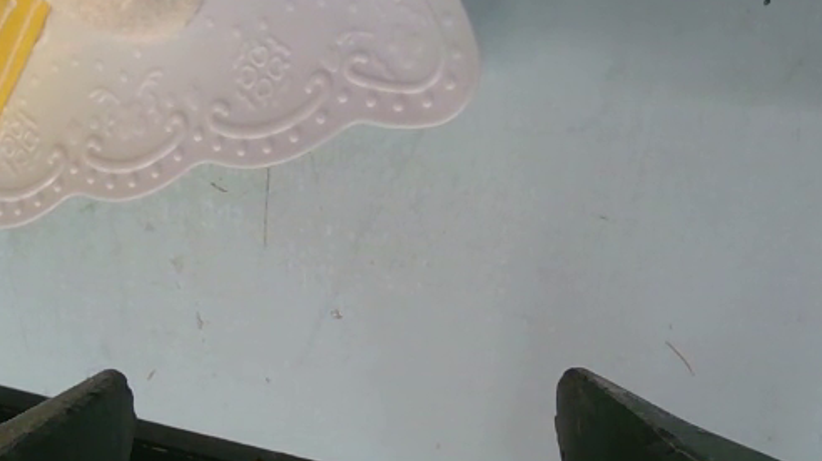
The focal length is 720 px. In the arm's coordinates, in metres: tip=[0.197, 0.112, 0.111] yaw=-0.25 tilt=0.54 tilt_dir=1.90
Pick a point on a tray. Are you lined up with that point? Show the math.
Tray: pixel (324, 45)
Going straight down, the gripper lands at: (443, 219)
Gap right in the image ≈ -0.037 m
Gap up in the image ≈ 0.056 m
Image right, in the arm's axes = (cos(yaw), sin(yaw)) = (cos(-0.25), sin(-0.25)) = (0.969, -0.247)
Image up, in the arm's axes = (-sin(yaw), cos(yaw)) = (0.247, 0.969)
Move = gap right × image right + gap up × image up = -0.037 × (0.969, -0.247) + 0.056 × (0.247, 0.969) = (-0.022, 0.063) m
Goal = tip + move = (0.197, 0.112) + (-0.022, 0.063) = (0.175, 0.175) m
Distance to move = √((-0.022)² + 0.063²) = 0.067 m
Lined up (within 0.02 m)? 0.067 ≥ 0.02, so no
